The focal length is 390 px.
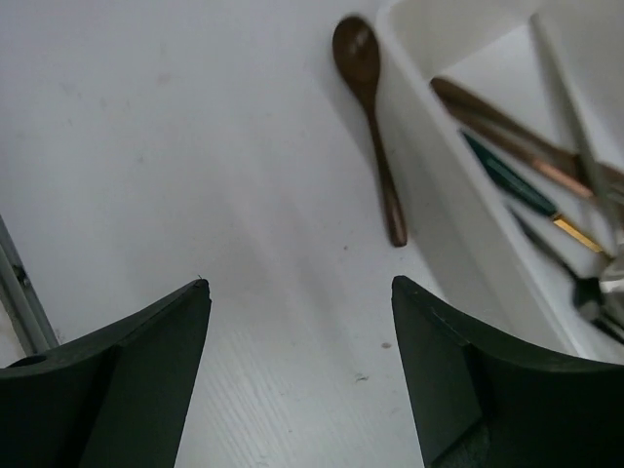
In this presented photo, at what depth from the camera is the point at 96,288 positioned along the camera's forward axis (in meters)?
0.283

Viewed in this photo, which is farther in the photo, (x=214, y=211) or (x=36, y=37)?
(x=36, y=37)

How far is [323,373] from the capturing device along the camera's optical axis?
10.39 inches

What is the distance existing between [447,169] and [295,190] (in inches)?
4.21

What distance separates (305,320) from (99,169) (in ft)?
0.638

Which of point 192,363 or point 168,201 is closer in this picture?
point 192,363

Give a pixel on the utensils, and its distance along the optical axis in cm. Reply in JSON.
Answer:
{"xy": [507, 177], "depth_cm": 25.5}

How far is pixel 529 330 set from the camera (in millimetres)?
220

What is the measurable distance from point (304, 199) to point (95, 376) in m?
0.215

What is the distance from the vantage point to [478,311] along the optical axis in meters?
0.257

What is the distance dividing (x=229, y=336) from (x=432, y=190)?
17.2cm

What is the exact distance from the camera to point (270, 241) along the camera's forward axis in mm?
276

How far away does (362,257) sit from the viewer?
269 millimetres

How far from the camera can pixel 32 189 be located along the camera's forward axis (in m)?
0.296

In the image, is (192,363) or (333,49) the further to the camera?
(333,49)

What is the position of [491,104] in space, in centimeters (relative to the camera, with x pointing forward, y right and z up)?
(26.3, 12.3, 9.1)

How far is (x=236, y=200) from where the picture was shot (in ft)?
0.924

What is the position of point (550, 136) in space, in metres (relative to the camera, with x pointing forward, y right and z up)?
(0.260, 0.161, 0.068)
